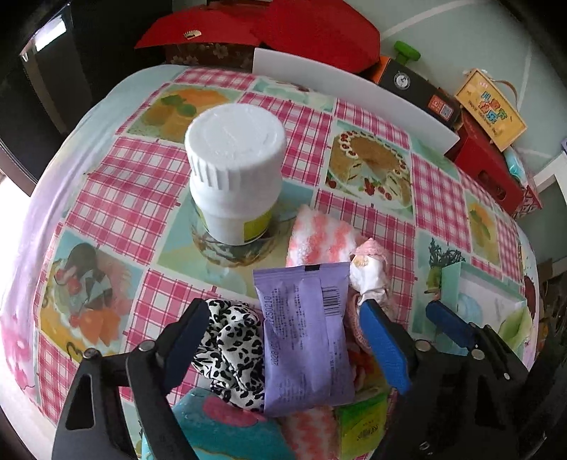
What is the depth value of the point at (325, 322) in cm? 11.9
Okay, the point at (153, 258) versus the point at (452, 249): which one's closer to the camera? point at (153, 258)
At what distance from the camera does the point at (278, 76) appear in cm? 28.6
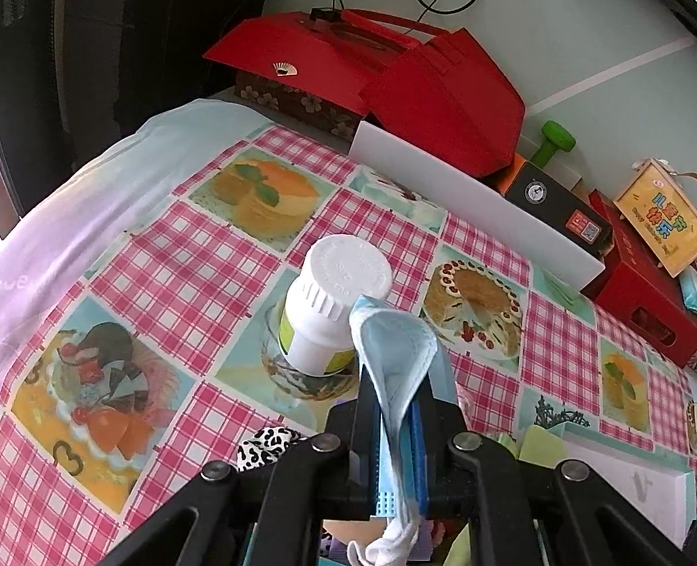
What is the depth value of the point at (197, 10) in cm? 40.9
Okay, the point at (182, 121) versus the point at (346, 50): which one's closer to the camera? point at (182, 121)
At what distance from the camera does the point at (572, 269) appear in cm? 42.2
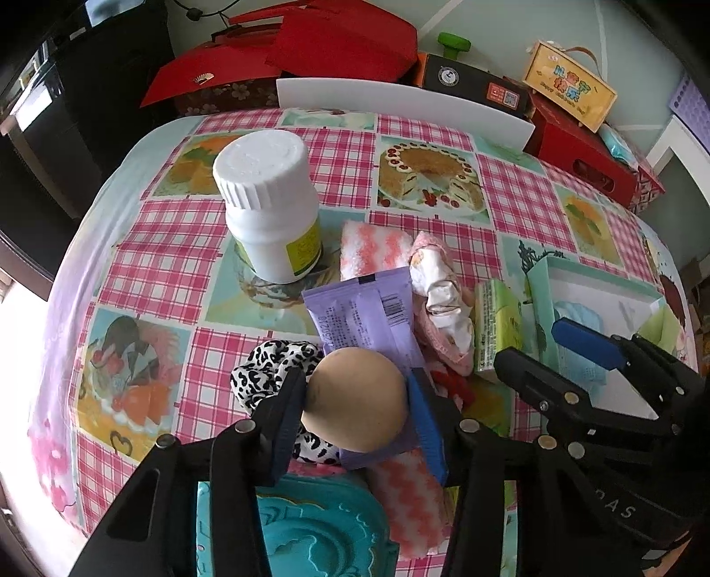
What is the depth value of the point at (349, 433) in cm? 10.7
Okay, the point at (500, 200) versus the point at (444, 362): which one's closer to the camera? point at (444, 362)
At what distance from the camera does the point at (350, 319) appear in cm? 14.5
